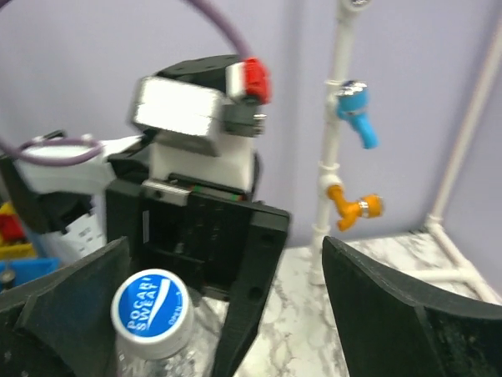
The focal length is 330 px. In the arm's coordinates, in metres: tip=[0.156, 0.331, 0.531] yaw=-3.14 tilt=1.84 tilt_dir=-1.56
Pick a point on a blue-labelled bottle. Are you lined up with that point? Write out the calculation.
Blue-labelled bottle: pixel (167, 329)
Going straight down, the gripper lands at: (228, 317)
Error right in the image ~ -0.020 m
Error up in the image ~ -0.040 m
Image right, in the arm's axes = (cos(yaw), sin(yaw)) = (cos(-3.14), sin(-3.14)) = (-1.000, -0.002)
Image up, in the arm's axes = (-sin(yaw), cos(yaw)) = (0.002, -1.000)
Move = error right * image right + error up * image up = -0.020 * (-1.000, -0.002) + (-0.040) * (0.002, -1.000) = (0.020, 0.040) m
New position = tip + move = (0.156, 0.331) + (0.020, 0.040) = (0.176, 0.371) m
Distance to move = sqrt(0.020**2 + 0.040**2) = 0.045 m
Lined up (within 0.02 m)? 0.045 >= 0.02, so no
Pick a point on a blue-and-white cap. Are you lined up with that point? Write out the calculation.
Blue-and-white cap: pixel (153, 313)
Going straight down, the gripper lands at: (228, 317)
Error right in the image ~ -0.026 m
Error up in the image ~ -0.035 m
Image right, in the arm's axes = (cos(yaw), sin(yaw)) = (cos(-3.14), sin(-3.14)) = (-1.000, -0.002)
Image up, in the arm's axes = (-sin(yaw), cos(yaw)) = (0.002, -1.000)
Move = error right * image right + error up * image up = -0.026 * (-1.000, -0.002) + (-0.035) * (0.002, -1.000) = (0.026, 0.035) m
New position = tip + move = (0.156, 0.331) + (0.026, 0.035) = (0.182, 0.366) m
Distance to move = sqrt(0.026**2 + 0.035**2) = 0.044 m
Lined up (within 0.02 m)? 0.044 >= 0.02, so no
